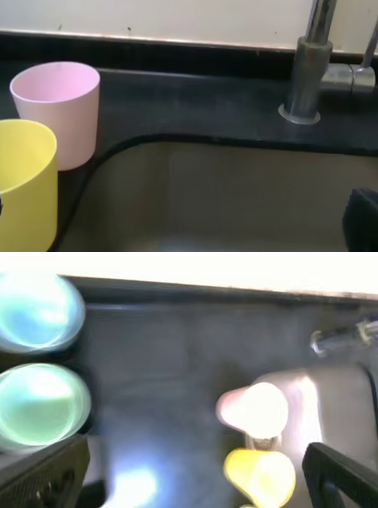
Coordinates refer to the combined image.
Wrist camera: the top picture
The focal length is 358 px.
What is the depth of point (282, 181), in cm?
35.5
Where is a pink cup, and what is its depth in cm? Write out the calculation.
Location: (57, 110)
Edge pixels: (19, 116), (97, 116)
Size in the image = 97 − 19 = 78 px
True size ≈ 6.5 cm
Distance = focal length × true size / size in the image = 358 × 6.5 / 78 = 29.8 cm
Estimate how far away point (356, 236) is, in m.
0.09
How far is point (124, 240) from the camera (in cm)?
30.1
